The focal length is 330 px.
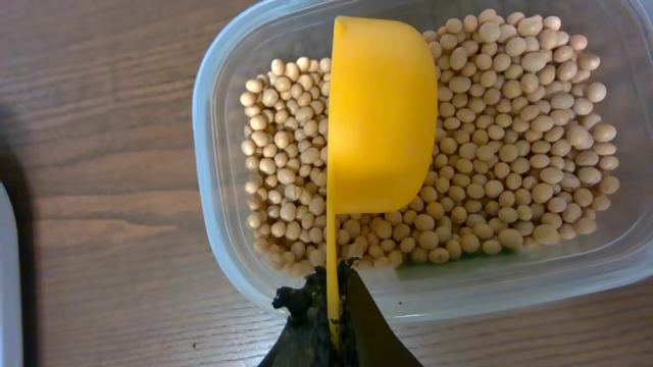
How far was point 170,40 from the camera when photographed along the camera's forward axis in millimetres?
203

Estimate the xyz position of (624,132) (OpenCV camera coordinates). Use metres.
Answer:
(0.106, -0.018, 0.115)

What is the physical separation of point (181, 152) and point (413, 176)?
0.146 meters

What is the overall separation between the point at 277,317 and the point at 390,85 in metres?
0.139

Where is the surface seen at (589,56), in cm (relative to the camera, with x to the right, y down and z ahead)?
(9.8, -4.6, 12.1)

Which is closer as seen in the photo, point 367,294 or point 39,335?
point 367,294

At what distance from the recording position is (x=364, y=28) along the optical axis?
0.101m

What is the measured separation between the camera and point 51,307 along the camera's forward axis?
0.642 feet

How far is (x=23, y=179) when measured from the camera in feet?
0.673

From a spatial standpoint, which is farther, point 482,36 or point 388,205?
point 482,36

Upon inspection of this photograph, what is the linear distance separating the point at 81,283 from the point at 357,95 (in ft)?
0.661

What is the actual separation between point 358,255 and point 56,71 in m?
0.225

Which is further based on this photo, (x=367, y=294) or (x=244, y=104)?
(x=244, y=104)

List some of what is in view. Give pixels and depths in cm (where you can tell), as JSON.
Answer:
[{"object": "clear tub", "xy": [216, 153]}, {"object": "yellow scoop", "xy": [380, 113], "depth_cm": 9.8}]

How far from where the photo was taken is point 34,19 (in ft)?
0.706

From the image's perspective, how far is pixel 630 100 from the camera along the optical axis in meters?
0.112

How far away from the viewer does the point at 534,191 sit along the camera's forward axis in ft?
0.405

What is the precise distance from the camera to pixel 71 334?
0.193 m
